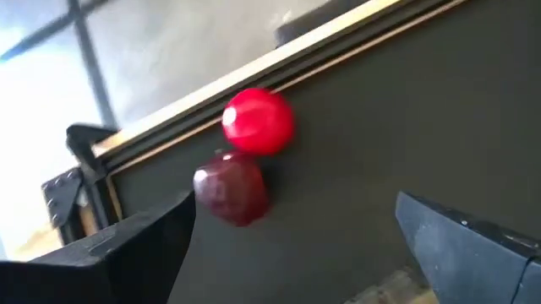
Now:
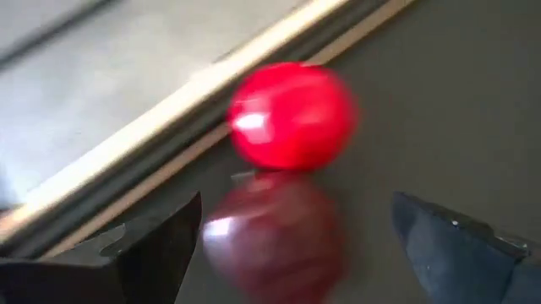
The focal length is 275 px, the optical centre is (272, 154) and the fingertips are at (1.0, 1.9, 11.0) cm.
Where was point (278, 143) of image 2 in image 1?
[238, 138]
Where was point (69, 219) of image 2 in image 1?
[142, 146]
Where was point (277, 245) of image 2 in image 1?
[228, 191]
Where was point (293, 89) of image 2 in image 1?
[248, 109]
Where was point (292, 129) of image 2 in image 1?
[246, 132]
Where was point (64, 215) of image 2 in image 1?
[140, 143]
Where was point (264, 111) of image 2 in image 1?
[232, 119]
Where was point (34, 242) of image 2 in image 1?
[120, 157]
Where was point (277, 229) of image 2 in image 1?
[228, 183]
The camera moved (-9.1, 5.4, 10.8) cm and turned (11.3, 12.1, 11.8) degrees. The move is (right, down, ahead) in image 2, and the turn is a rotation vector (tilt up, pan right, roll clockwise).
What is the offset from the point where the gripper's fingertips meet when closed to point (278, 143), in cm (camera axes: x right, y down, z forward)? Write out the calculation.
Same point in image 1: (238, 138)
Lens distortion: small
Without the rotation = (238, 138) rotated by (-11.3, -12.1, -11.8) degrees = (179, 207)
Disparity in x = 179 - 278 = -99 px
Pixels from centre = 179 - 272 = -93 px
Depth = (focal length * move right - pixels from centre * move ahead) / disparity = (275 * (-9.1) - (-93) * 10.8) / (-99) = (-2502.5 - (-1004.4)) / (-99) = -1498.1 / (-99) = 15.1 cm
Right of the camera = (x - centre x) * depth / focal length = (278 - 272) * 15.1 / 275 = 0.3 cm
Down from the camera = (y - centre y) * depth / focal length = (143 - 154) * 15.1 / 275 = -0.6 cm
Offset = (right, down, depth) - fingertips = (0.3, -0.6, 15.1) - (1.0, 1.9, 11.0) = (-0.7, -2.5, 4.1) cm
Between the fingers? no
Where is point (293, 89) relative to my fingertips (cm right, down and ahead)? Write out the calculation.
Same point in image 1: (248, 109)
Lens distortion: small
Without the rotation = (248, 109) rotated by (-11.3, -12.1, -11.8) degrees = (185, 175)
Disparity in x = 185 - 293 = -108 px
Pixels from centre = 185 - 272 = -87 px
Depth = (focal length * move right - pixels from centre * move ahead) / disparity = (275 * (-9.1) - (-87) * 10.8) / (-108) = (-2502.5 - (-939.6)) / (-108) = -1562.9 / (-108) = 14.5 cm
Right of the camera = (x - centre x) * depth / focal length = (293 - 272) * 14.5 / 275 = 1.1 cm
Down from the camera = (y - centre y) * depth / focal length = (89 - 154) * 14.5 / 275 = -3.4 cm
Offset = (right, down, depth) - fingertips = (1.1, -3.4, 14.5) - (1.0, 1.9, 11.0) = (0.1, -5.3, 3.5) cm
Between the fingers? no
